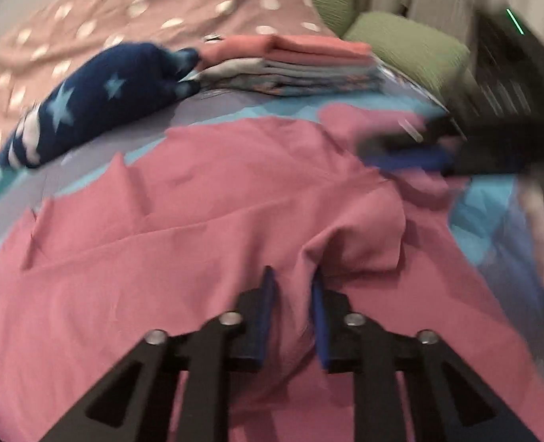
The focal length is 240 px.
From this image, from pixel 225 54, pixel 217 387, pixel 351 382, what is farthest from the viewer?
pixel 225 54

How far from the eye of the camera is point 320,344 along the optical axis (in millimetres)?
75

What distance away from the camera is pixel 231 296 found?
0.11m

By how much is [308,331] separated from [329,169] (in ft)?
0.37

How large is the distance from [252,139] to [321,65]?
0.15 m

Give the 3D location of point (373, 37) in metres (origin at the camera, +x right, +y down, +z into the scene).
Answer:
(0.431, -0.806, 0.778)

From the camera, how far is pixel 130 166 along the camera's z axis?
0.17 meters

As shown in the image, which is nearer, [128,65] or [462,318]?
[462,318]

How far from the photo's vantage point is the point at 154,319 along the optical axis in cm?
10.5

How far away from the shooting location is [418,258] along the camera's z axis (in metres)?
0.13

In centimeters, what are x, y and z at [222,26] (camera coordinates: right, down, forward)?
(-18.1, -63.8, 60.7)

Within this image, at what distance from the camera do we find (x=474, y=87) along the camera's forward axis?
59 millimetres

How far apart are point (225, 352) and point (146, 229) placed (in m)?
0.10

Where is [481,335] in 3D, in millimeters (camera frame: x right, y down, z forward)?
(128, 74, 97)

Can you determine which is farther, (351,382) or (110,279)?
(110,279)

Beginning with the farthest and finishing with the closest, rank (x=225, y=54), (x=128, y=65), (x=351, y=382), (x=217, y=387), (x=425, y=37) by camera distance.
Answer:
(x=425, y=37) > (x=225, y=54) > (x=128, y=65) > (x=351, y=382) > (x=217, y=387)

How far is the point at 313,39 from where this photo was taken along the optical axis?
0.26 m

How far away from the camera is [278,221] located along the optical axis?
0.14 m

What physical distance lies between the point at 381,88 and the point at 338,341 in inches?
14.97

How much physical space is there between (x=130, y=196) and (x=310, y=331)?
0.14 m

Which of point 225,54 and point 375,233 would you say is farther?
point 225,54

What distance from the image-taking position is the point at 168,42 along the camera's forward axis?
51.8cm

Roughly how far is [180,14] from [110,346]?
0.93m
